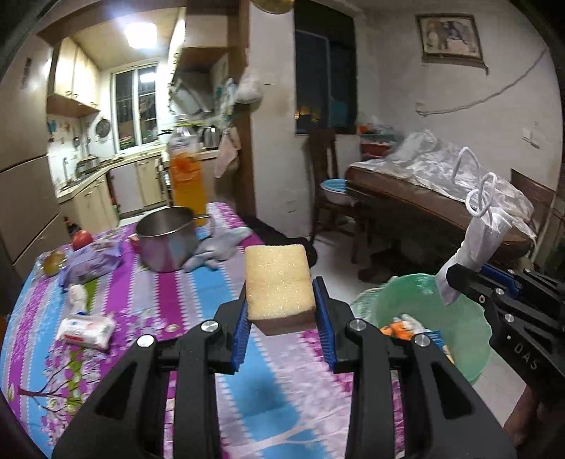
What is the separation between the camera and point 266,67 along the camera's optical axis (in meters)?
1.141

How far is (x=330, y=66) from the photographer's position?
1.463 meters

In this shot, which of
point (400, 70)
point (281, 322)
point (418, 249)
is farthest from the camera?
point (400, 70)

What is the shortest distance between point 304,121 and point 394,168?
33.93 inches

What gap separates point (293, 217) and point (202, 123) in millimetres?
1523

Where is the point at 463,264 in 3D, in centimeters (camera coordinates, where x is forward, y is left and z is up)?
(11.2, -12.6, -2.2)

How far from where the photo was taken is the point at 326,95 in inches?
62.18

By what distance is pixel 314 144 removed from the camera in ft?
4.982

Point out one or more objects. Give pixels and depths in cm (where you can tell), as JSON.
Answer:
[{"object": "bin", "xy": [430, 317], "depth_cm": 36.2}, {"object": "grey rag", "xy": [218, 247], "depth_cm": 40.7}, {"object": "steel pot", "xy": [165, 240], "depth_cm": 35.6}, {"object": "yellow sponge", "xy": [279, 282], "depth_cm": 10.1}, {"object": "table", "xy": [176, 300], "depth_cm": 32.4}, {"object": "purple packet", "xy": [92, 261]}]

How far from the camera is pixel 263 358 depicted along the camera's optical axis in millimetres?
243

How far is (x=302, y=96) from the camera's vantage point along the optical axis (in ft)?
4.739

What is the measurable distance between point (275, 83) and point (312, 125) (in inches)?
19.51

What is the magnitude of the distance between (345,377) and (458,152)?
1.642m

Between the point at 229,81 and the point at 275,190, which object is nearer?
the point at 229,81

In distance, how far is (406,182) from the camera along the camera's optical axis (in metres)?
0.871

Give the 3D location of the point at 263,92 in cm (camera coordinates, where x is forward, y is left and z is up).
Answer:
(121.5, 14.1, 93.7)

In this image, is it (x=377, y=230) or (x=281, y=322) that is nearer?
(x=281, y=322)

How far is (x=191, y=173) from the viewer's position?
0.481 metres
